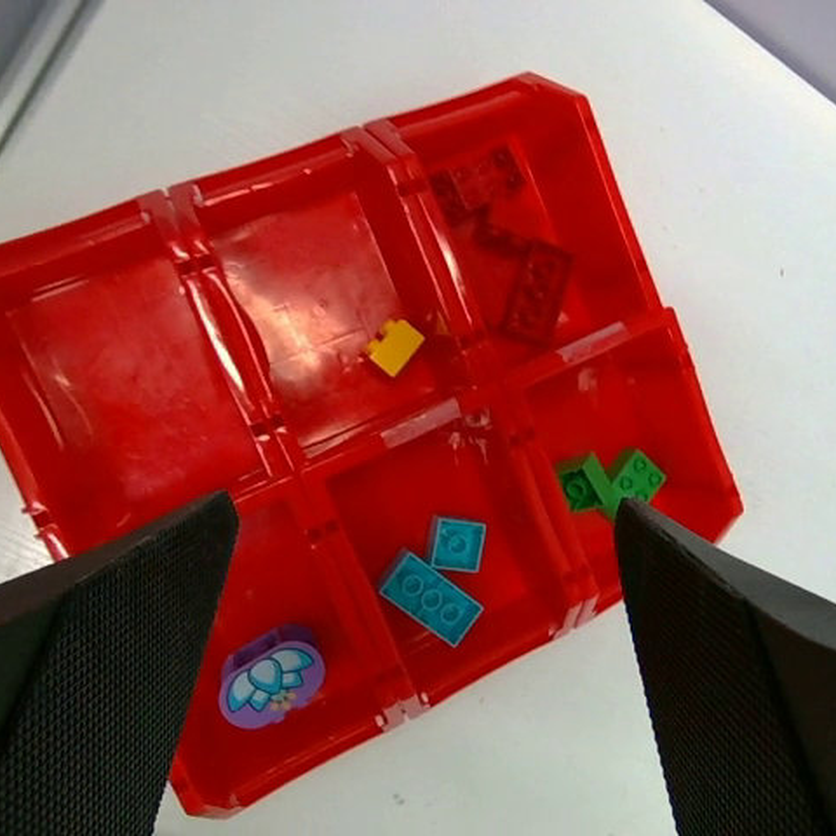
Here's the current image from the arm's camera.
Does the rounded purple lego at (270, 678) come in wider than 1.2 in?
=> Yes.
Vertical direction only, in the image: which way is the yellow brick at (399, 340) from the rounded purple lego at (270, 678), up or down?
=> Up.
If the yellow brick at (399, 340) stays put, which way does the rounded purple lego at (270, 678) go to reach it, right or left?
=> Right.
